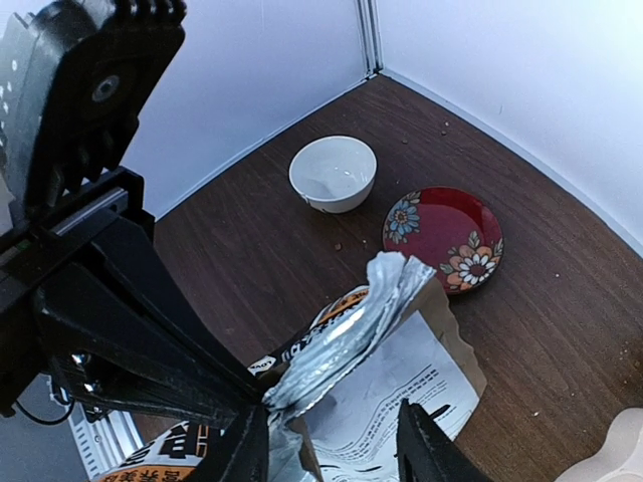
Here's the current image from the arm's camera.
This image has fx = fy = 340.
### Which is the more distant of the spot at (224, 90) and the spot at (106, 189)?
The spot at (224, 90).

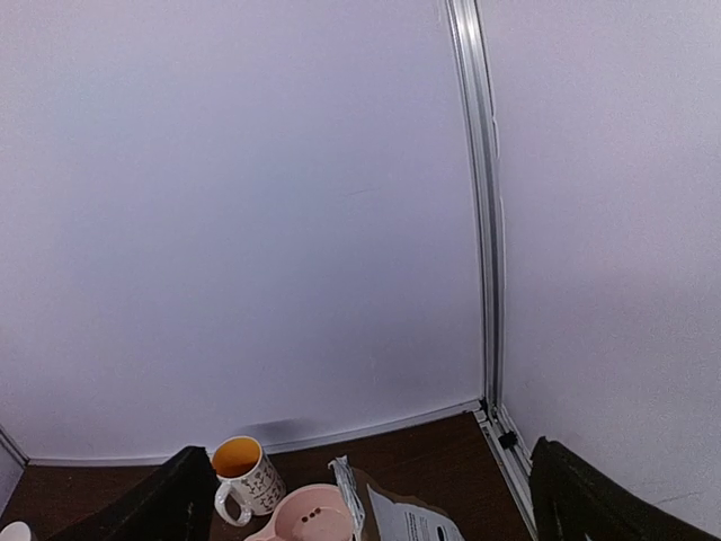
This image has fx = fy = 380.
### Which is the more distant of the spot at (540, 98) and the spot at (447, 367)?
The spot at (447, 367).

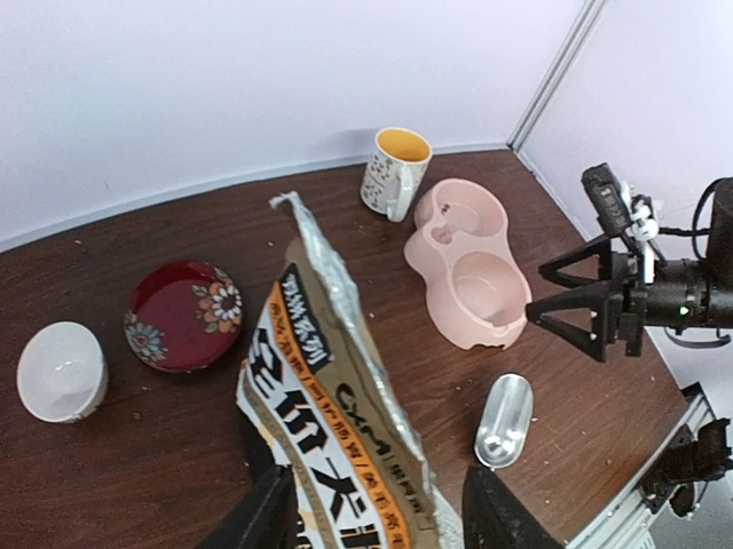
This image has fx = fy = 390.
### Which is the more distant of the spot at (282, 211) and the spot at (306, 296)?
The spot at (282, 211).

